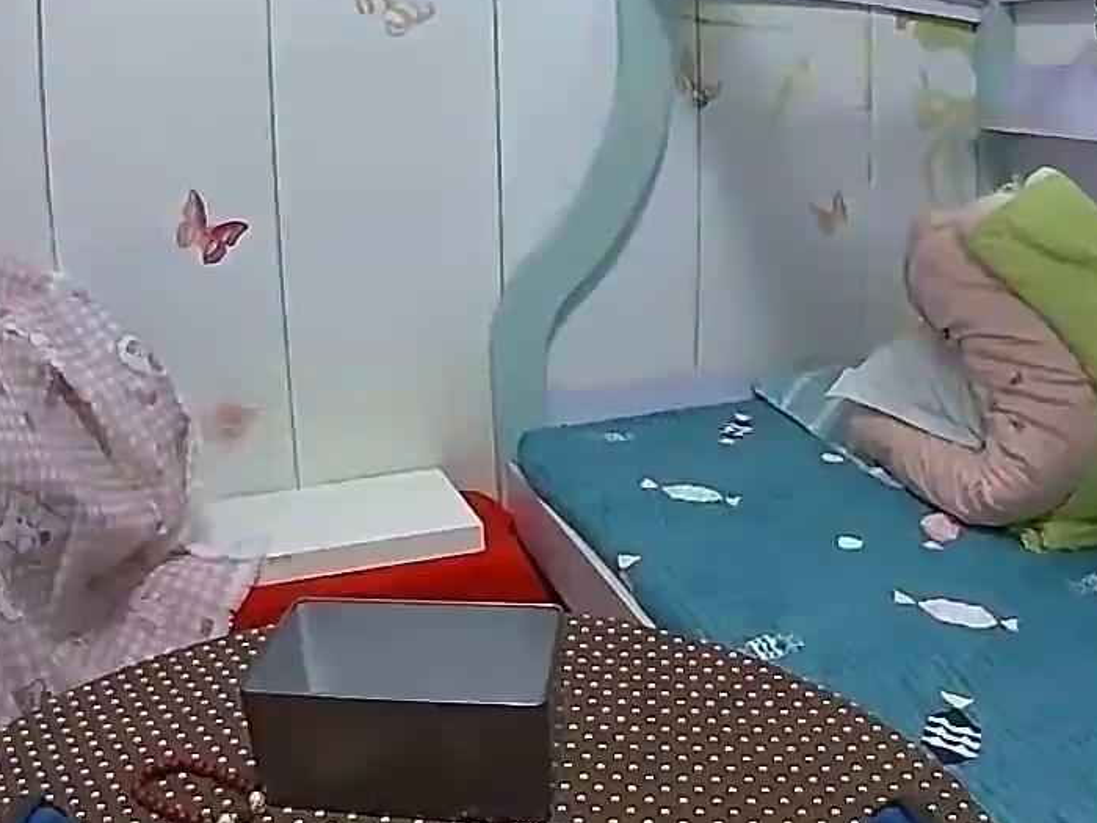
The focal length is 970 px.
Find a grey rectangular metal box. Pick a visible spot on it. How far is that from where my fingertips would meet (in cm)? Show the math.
Where the fingertips would meet: pixel (473, 802), depth ≈ 12.9 cm
Grey rectangular metal box: pixel (406, 714), depth ≈ 41.7 cm
Ahead = object depth − fingertip depth = 41.7 − 12.9 = 28.8 cm
Right of the fingertips ≈ -2.7 cm
Down from the fingertips ≈ 4.1 cm
Straight-line distance = √(ahead² + right² + down²) = √(28.8² + (-2.7)² + 4.1²) = 29.2 cm
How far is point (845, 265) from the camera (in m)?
1.85
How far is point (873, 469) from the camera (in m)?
1.57
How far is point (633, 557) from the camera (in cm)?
132.7
